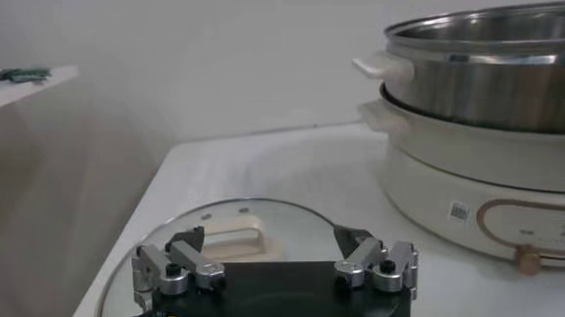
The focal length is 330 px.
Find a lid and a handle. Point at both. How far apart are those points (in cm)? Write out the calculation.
Lid: at (257, 229), depth ~ 33.7 cm
Handle: at (382, 66), depth ~ 33.8 cm
Gap across the image ~ 21.4 cm
Depth gap = 33.8 - 33.7 = 0.1 cm
Total distance = sqrt(gap across the image**2 + depth gap**2) = sqrt(21.4**2 + 0.1**2) = 21.4 cm
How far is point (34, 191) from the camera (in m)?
0.805
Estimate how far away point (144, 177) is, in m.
0.785
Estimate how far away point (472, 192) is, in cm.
30.6
